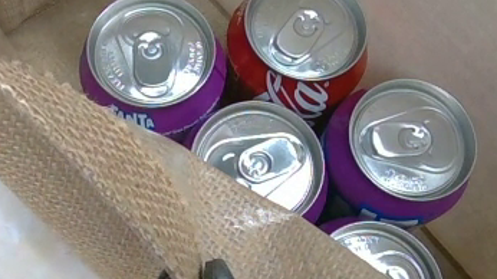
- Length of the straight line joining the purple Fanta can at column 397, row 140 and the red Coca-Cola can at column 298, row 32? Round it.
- 6 centimeters
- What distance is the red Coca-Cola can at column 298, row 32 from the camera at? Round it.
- 24 centimeters
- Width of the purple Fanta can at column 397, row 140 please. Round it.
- 6 centimeters
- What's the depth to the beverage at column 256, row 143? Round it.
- 23 centimeters
